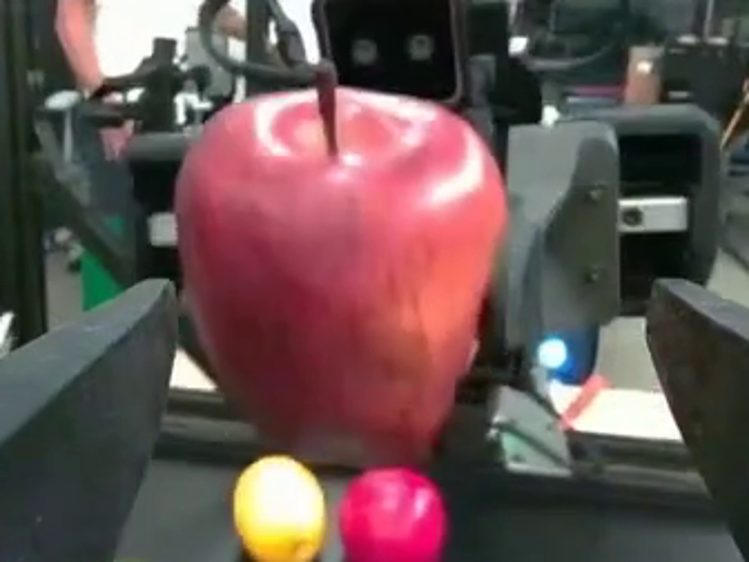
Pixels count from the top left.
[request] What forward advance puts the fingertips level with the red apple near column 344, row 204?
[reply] 1.6 cm
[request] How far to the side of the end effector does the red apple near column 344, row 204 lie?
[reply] left: 1.3 cm
